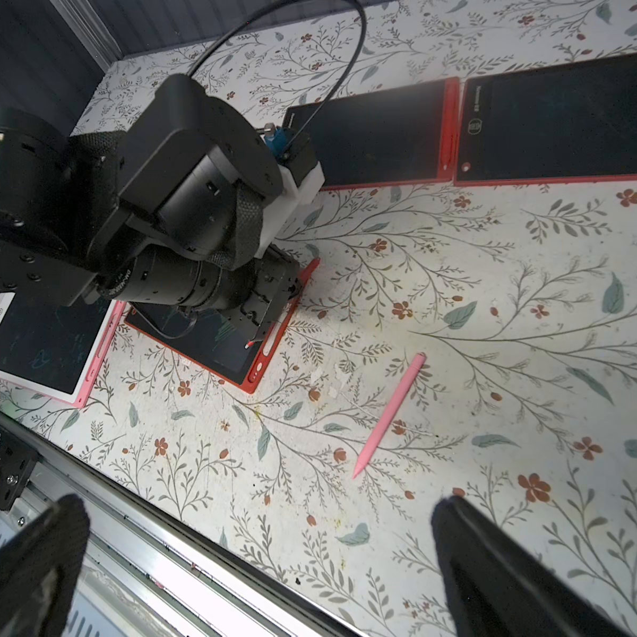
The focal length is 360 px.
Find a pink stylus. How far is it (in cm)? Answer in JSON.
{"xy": [403, 388], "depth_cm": 32.2}
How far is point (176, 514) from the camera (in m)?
0.36
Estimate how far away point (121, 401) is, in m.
0.44
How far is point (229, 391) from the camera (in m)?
0.39
